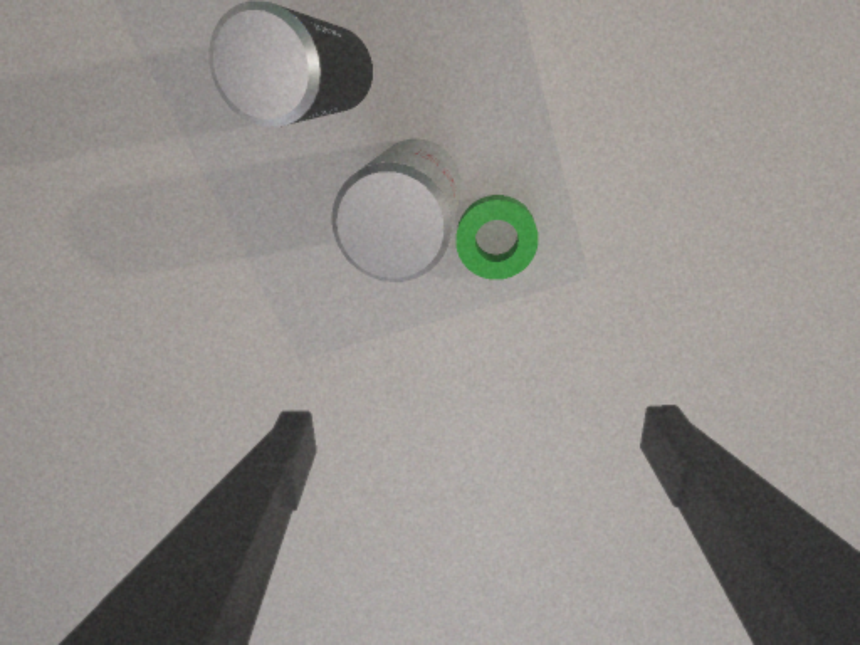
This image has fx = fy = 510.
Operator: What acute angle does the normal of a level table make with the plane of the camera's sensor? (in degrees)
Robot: 64°
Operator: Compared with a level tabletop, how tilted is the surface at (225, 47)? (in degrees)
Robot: 0°
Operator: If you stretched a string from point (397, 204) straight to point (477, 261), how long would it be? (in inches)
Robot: 5.1 in
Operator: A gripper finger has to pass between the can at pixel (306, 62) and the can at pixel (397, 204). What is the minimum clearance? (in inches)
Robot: 1.4 in
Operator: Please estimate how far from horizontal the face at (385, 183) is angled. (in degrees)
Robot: 0°
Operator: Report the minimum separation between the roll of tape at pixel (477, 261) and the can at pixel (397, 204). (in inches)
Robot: 0.3 in
